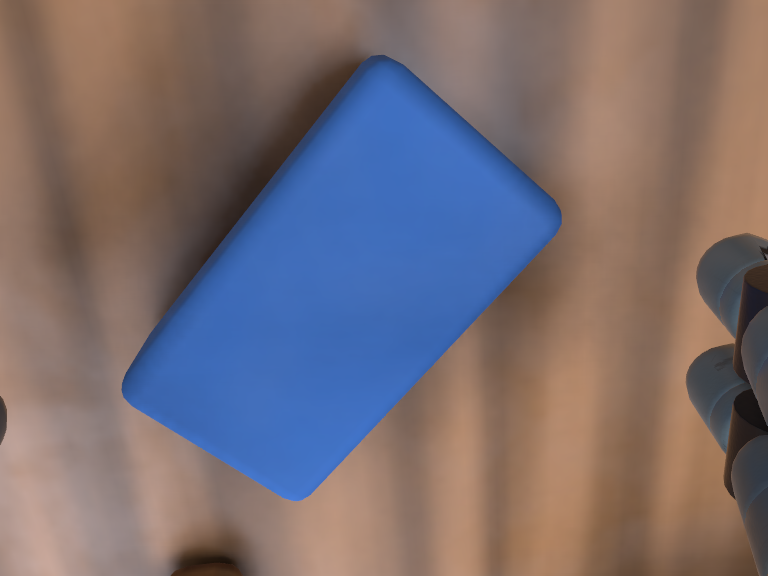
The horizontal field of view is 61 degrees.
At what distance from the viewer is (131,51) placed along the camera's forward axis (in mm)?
139

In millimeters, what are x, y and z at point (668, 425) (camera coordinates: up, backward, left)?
(-39, -184, -80)

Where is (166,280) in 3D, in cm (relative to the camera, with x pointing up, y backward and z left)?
(0.2, -15.8, 5.3)

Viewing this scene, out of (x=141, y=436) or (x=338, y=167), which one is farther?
(x=141, y=436)

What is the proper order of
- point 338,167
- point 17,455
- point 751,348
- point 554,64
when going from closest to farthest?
point 751,348, point 338,167, point 554,64, point 17,455

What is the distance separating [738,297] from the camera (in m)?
0.108

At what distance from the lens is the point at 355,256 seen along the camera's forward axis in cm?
12.8

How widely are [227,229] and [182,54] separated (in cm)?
3.9

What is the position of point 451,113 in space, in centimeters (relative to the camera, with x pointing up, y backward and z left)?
(3.2, -12.1, -1.2)

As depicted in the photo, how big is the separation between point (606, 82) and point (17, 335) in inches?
6.00

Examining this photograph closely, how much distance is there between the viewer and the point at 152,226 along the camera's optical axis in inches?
6.04

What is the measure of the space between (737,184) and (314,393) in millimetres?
113

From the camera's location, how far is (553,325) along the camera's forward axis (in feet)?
0.557

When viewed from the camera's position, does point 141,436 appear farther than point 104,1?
Yes

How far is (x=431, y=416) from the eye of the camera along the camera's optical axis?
0.177 meters

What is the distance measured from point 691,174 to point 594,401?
0.211 feet

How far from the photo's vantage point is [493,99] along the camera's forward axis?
148 mm

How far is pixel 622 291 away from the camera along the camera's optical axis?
6.60 inches

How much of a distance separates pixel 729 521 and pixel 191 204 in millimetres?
180

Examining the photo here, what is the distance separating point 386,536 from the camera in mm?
191

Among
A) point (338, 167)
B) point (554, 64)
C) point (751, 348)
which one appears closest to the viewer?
point (751, 348)

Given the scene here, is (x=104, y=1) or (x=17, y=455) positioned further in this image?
(x=17, y=455)

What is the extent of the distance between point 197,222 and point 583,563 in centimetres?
15.2
